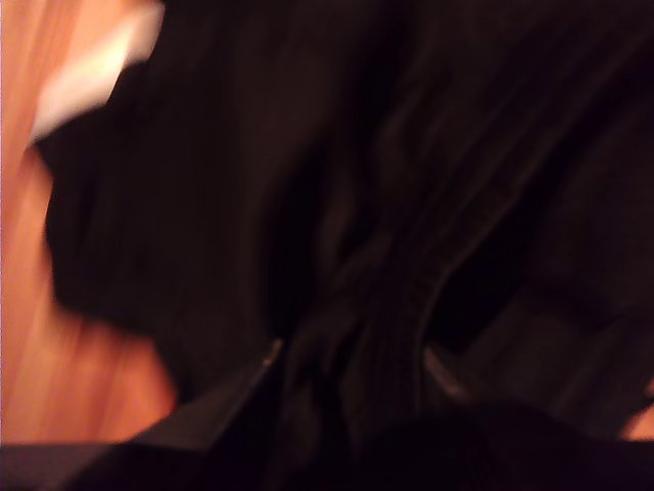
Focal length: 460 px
Q: what is distance of the point at column 127, row 303 to the camera
[centimeters] Number only.
A: 27.9
Q: Say which is nearer to the lens: the point at column 289, row 217 or the point at column 467, row 27.
A: point at column 467, row 27
Q: How much distance separates the camera from the point at column 100, row 15 (centimeters)? Number only.
A: 34.2
Q: Determine whether the point at column 560, row 359 or the point at column 285, row 437 is closer to the camera.
A: point at column 560, row 359
